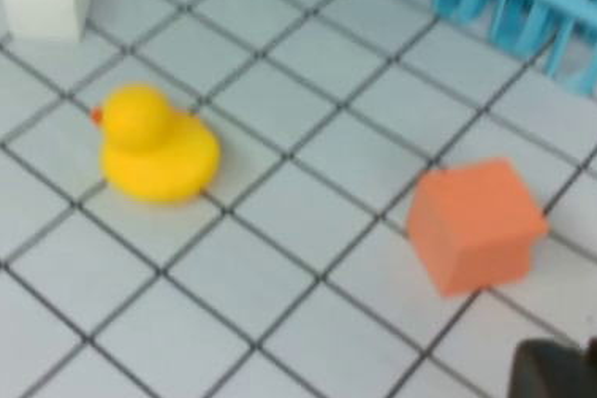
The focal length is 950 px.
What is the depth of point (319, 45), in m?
0.458
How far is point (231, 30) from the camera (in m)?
0.464
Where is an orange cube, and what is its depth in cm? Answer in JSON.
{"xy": [474, 224], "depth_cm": 34.8}
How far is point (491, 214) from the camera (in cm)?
35.0
